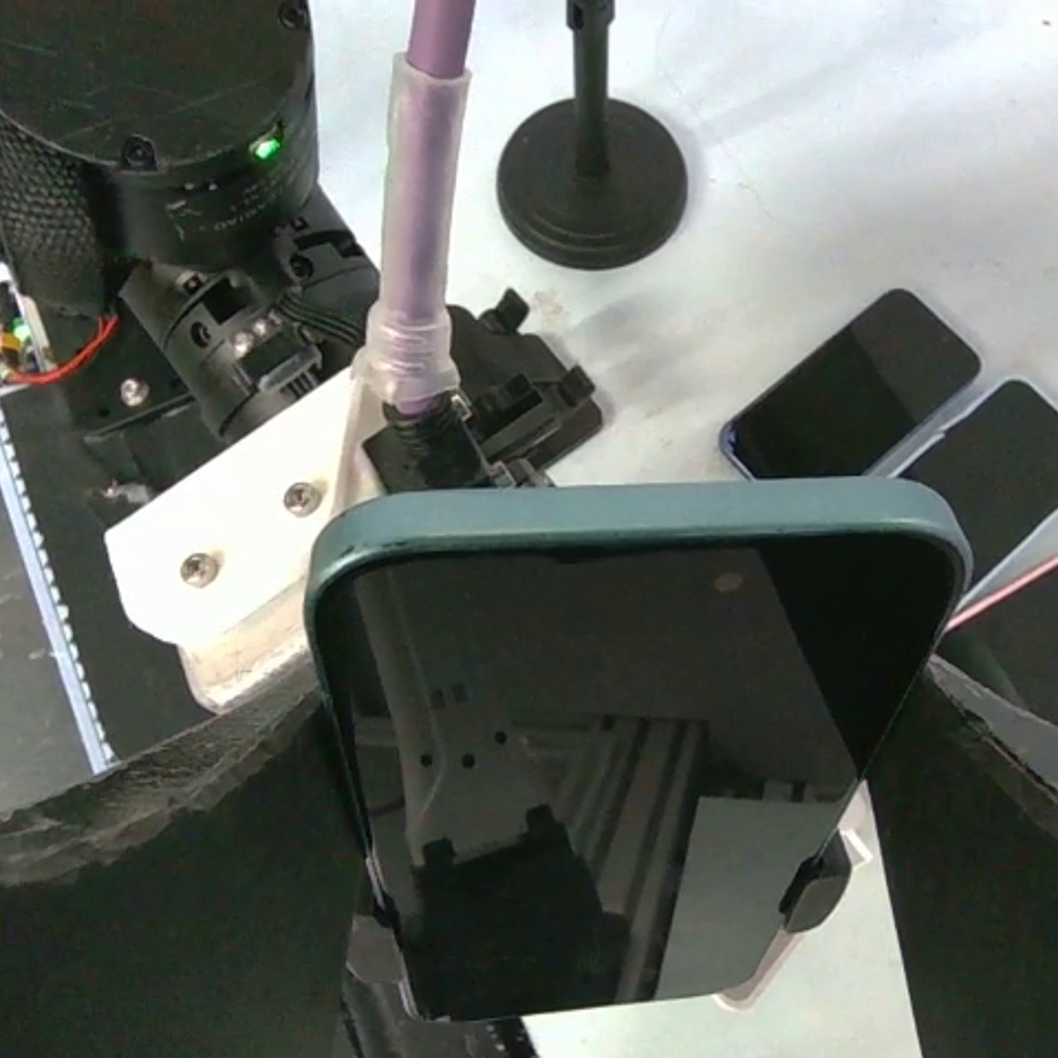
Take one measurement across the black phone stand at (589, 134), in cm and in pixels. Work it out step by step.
Actual size ≈ 9.8 cm
Opposite edges: (537, 112), (687, 177)
Size in the image = √((687 - 537)² + (177 - 112)²) = 163 px
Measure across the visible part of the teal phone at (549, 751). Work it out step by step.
Actual size ≈ 6.8 cm
Opposite edges: (348, 758), (877, 742)
Size in the image = √((877 - 348)² + (758 - 742)²) = 529 px
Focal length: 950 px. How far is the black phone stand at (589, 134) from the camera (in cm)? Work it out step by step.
Distance from the camera = focal length · actual size / size in the image = 950 · 9.8 / 163 = 57.1 cm
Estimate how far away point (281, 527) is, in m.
0.15
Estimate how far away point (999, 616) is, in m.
0.49
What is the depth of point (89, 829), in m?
0.07
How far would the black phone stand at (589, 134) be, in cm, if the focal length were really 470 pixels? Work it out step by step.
Distance from the camera = focal length · actual size / size in the image = 470 · 9.8 / 163 = 28.3 cm
